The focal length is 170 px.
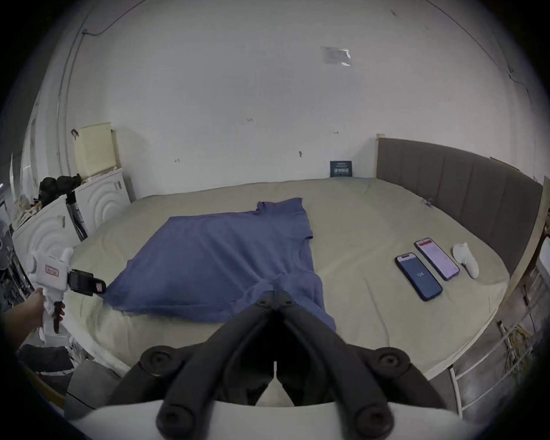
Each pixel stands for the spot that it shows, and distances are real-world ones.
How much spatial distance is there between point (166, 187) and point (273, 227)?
123.0cm

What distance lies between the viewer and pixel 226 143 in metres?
1.102

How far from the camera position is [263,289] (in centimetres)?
32.5

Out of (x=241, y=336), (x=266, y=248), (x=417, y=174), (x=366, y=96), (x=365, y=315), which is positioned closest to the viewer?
(x=241, y=336)

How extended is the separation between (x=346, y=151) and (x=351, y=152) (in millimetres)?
40

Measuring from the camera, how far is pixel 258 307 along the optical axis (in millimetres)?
86

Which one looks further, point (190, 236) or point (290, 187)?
point (290, 187)

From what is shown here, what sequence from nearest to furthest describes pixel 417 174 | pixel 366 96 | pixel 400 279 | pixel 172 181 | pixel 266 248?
pixel 400 279 → pixel 266 248 → pixel 417 174 → pixel 366 96 → pixel 172 181

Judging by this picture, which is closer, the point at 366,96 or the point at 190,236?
the point at 190,236

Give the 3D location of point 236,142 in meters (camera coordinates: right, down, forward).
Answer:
(-0.276, -0.557, 1.100)

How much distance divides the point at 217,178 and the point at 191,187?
249mm

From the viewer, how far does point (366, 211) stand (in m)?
0.590

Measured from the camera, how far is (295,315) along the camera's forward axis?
0.254ft

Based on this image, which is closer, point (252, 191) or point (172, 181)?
point (252, 191)

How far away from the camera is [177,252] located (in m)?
0.460

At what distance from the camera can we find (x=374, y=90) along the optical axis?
2.837 feet

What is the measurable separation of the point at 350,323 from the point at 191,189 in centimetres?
138.1

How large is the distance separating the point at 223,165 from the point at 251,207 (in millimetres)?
638

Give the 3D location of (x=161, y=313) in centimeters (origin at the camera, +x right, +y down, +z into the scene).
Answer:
(-24.2, 19.8, 26.5)

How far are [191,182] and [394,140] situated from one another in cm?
150.2

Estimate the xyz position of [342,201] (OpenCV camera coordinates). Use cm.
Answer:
(30.0, -8.0, 69.8)

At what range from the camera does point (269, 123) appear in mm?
1040

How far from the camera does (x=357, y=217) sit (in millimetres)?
561
